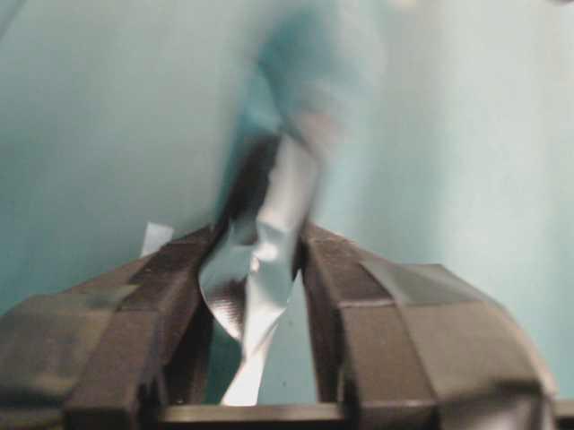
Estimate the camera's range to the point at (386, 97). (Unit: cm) Approximately 19.1 cm.
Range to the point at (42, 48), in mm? 175 mm or so.
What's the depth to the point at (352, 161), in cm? About 17.8 cm.
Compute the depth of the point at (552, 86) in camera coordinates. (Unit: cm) The depth is 20.5 cm.
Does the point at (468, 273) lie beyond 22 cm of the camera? no
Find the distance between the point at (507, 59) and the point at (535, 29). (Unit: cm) Roughly 2.6 cm.
